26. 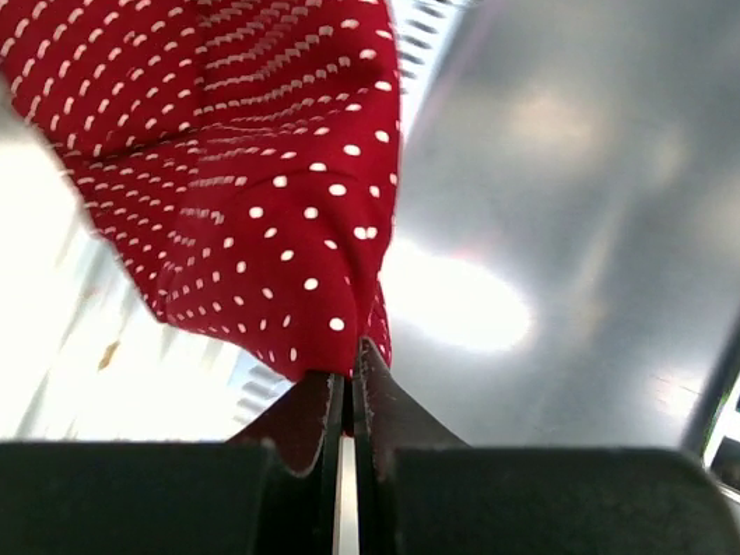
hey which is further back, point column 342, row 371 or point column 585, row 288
point column 585, row 288

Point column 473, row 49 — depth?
35.7 centimeters

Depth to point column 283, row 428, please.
8.5 centimeters

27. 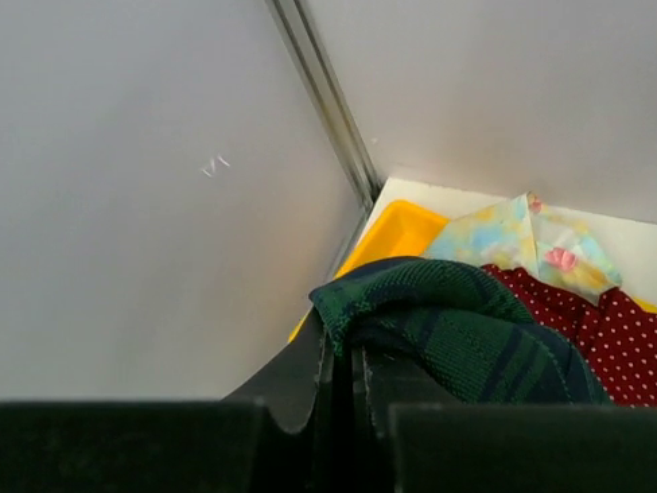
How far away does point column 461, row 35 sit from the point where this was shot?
51.3 centimeters

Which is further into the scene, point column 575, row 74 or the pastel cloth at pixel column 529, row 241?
the pastel cloth at pixel column 529, row 241

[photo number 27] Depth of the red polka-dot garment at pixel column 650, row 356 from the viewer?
47.4 centimeters

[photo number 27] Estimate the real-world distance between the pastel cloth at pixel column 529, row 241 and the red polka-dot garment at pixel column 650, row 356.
17.2 centimeters

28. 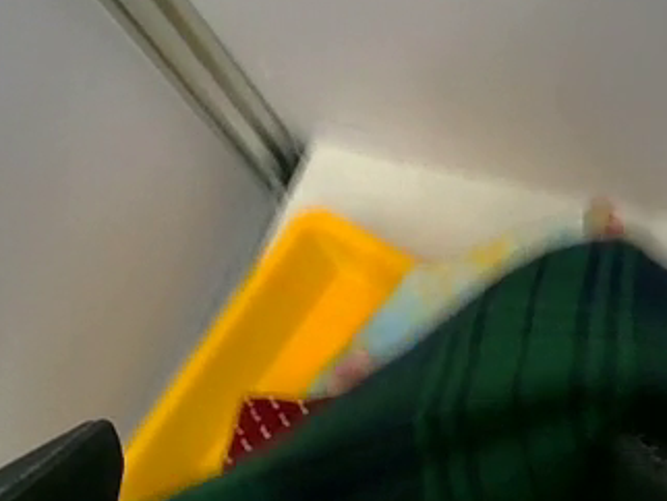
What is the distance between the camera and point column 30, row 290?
45.5 centimeters

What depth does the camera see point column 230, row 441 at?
43.9 centimeters

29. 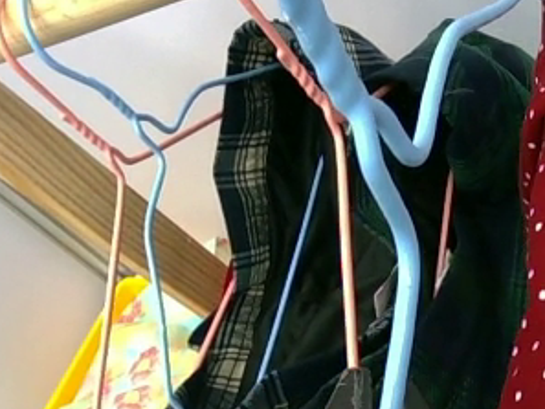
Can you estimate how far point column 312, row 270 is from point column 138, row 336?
53.9 centimeters

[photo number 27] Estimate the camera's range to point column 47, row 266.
40.4 centimeters

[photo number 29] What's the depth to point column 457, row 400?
35.1 centimeters

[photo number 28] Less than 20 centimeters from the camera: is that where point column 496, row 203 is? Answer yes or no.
no

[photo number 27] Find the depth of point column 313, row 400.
7.6 centimeters

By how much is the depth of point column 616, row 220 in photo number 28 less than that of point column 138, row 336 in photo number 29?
46.9 centimeters

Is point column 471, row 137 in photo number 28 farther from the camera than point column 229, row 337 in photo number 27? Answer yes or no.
no

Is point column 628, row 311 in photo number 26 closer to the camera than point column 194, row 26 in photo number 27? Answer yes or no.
yes

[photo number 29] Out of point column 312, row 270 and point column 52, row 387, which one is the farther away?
point column 52, row 387

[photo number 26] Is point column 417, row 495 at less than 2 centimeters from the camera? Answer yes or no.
no

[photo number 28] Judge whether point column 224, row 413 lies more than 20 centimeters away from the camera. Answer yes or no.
yes

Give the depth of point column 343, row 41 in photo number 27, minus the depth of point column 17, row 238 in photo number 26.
25.1 centimeters

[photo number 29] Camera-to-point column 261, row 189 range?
49.3 centimeters

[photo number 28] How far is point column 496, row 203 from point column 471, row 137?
5.4 centimeters

